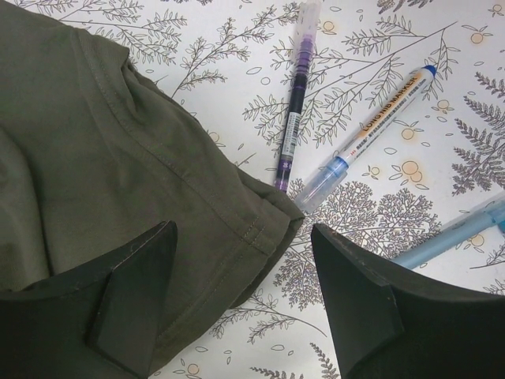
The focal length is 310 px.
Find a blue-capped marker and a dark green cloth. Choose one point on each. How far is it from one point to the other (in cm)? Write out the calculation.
Blue-capped marker: at (323, 185), depth ~ 20.6 cm
Dark green cloth: at (106, 159), depth ~ 19.0 cm
Difference across the image ~ 13.9 cm
Depth difference = 20.6 - 19.0 = 1.6 cm
Total distance = sqrt(difference across the image**2 + depth difference**2) = sqrt(13.9**2 + 1.6**2) = 14.0 cm
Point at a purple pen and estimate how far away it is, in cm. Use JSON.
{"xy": [305, 27], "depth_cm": 21.6}
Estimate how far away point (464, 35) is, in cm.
22.2
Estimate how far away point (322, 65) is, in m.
0.22
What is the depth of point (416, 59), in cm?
22.1
